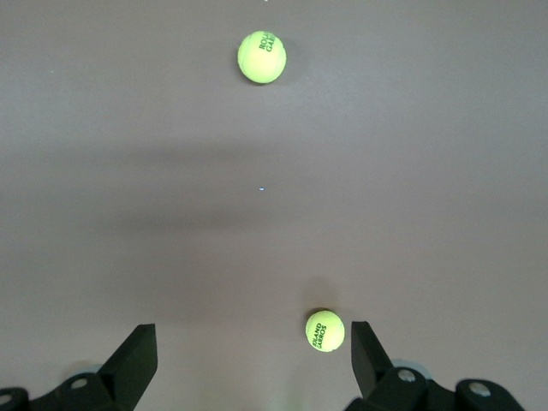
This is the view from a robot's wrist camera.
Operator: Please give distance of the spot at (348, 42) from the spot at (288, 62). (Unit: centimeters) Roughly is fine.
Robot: ~10 cm
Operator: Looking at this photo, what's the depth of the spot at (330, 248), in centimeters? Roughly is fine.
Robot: ~58 cm
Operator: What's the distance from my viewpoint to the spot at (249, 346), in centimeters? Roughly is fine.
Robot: ~63 cm
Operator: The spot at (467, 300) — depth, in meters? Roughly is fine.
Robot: ~0.62 m
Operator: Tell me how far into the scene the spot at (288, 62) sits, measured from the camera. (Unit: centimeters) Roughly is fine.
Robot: ~50 cm
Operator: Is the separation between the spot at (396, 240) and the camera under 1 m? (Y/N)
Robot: Y
